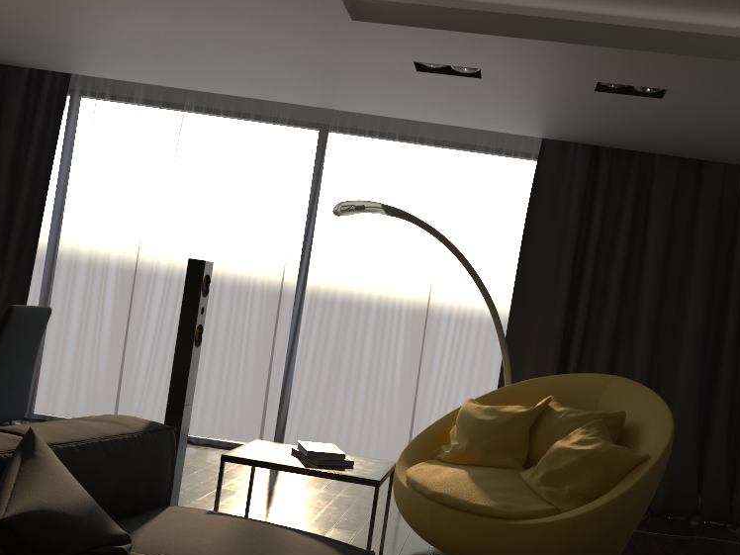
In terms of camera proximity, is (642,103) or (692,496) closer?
(642,103)

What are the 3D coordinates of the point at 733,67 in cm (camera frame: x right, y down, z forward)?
(166, -96, 393)

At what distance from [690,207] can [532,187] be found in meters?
1.12

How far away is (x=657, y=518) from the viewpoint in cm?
599

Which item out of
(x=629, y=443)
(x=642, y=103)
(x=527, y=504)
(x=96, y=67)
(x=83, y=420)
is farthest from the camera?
(x=96, y=67)

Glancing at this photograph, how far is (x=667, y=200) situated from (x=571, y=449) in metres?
2.62

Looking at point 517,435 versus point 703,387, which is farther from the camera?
point 703,387

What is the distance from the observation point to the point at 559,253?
602 cm

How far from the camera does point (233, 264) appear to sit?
21.5 ft

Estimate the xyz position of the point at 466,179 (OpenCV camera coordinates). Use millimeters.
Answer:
(722, -729, 6481)

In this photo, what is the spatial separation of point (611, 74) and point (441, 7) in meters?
0.94

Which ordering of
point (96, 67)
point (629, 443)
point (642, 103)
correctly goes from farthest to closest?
point (96, 67) > point (642, 103) > point (629, 443)

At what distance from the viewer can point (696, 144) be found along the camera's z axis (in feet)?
17.9

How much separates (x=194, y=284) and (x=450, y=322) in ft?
10.4

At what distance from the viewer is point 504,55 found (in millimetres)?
4287

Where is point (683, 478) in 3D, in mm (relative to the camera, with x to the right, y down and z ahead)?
(2191, 1406, 5964)

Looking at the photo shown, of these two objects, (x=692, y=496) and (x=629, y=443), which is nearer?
(x=629, y=443)

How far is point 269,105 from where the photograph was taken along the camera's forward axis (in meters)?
6.56

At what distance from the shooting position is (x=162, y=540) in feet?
8.12

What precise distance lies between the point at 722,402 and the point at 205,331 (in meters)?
3.76

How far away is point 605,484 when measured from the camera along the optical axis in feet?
12.7

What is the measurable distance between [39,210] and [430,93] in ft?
10.3

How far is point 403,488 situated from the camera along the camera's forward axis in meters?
4.35
